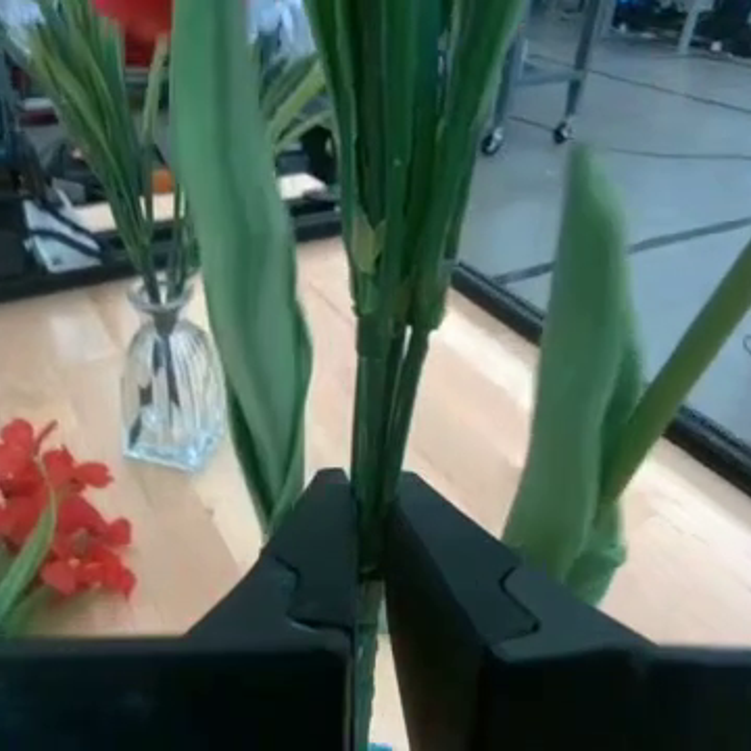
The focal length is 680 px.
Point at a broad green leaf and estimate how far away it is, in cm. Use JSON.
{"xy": [222, 144], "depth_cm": 9.4}
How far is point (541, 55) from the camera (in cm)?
401.9
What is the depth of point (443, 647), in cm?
6.9
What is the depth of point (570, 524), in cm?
9.9
